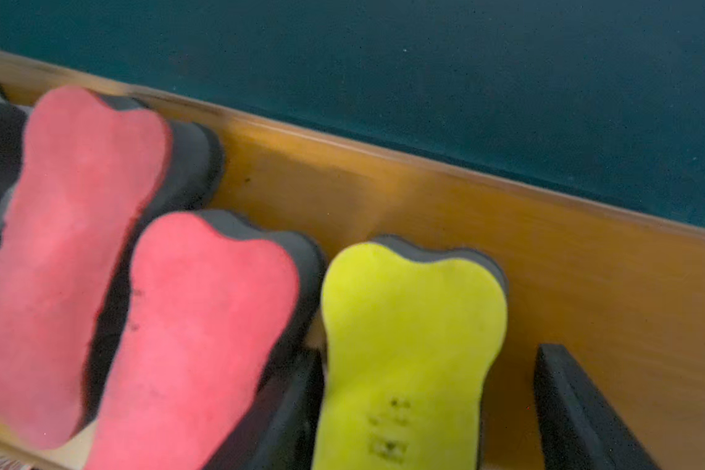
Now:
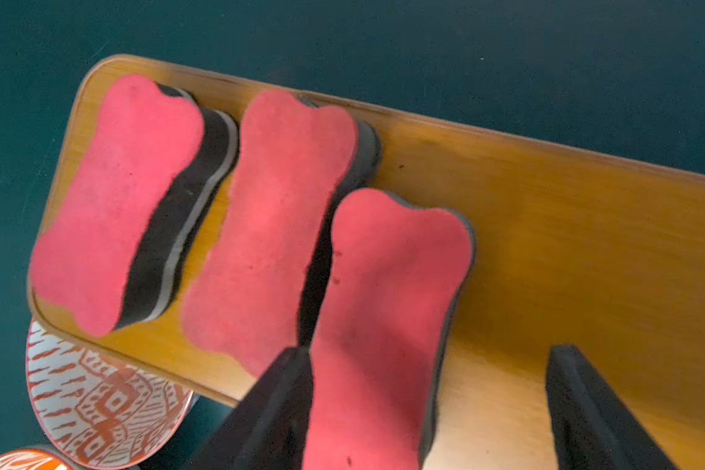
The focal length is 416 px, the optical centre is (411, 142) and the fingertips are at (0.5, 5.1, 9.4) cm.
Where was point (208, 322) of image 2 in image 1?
out of view
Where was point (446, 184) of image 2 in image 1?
[296, 202]
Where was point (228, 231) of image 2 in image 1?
[3, 263]
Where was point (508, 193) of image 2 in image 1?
[366, 214]
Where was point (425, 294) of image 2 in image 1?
[240, 345]
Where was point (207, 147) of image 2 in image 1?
out of view
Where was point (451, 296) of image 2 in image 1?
[270, 347]
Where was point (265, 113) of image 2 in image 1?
[56, 116]
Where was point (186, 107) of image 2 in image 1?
out of view
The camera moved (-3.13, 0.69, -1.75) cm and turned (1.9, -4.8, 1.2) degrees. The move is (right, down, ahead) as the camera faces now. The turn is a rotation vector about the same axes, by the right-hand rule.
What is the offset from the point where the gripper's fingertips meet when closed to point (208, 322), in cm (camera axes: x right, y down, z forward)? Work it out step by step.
Same point in image 1: out of view, so can't triangulate
Depth ≈ 11.5 cm
Right of the camera ≈ -5.6 cm
Down from the camera ≈ 4.7 cm
Offset = (right, down, depth) − fingertips = (-5.6, 4.7, 11.5) − (0.5, 5.1, 9.4) = (-6.1, -0.4, 2.1) cm
Is that point where the fingertips would close? no
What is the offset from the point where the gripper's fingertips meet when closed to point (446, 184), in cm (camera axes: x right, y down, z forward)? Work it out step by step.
Same point in image 1: (296, 202)
Lens distortion: small
With the camera's turn undone = (296, 202) rotated by (-1.9, 4.8, -1.2) degrees = (334, 217)
Shift in x = 334 − 446 = -112 px
Pixels from centre = 334 − 411 = -77 px
Depth = (focal length × move right − pixels from centre × move ahead) ÷ shift = (416 × (-3.13) − (-77) × (-1.75)) ÷ (-112) = (-1302.08 − 134.75) ÷ (-112) = -1436.83 ÷ (-112) = 12.8 cm
Right of the camera = (x − centre x) × depth ÷ focal length = (446 − 411) × 12.8 ÷ 416 = 1.1 cm
Down from the camera = (y − centre y) × depth ÷ focal length = (184 − 142) × 12.8 ÷ 416 = 1.3 cm
Offset = (right, down, depth) − fingertips = (1.1, 1.3, 12.8) − (0.5, 5.1, 9.4) = (0.6, -3.8, 3.4) cm
Is that point where the fingertips would close? no
